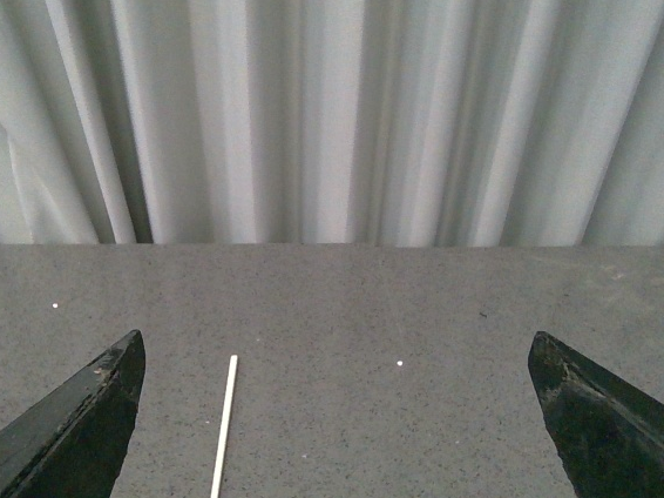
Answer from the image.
how far is the chopstick seen at [223, 432] off the gripper centerline, left or right, in inches? Count right as positive. Answer: -2.6
What depth would a depth sensor at the camera report for the chopstick seen at [223, 432], in inches? Answer: 16.1
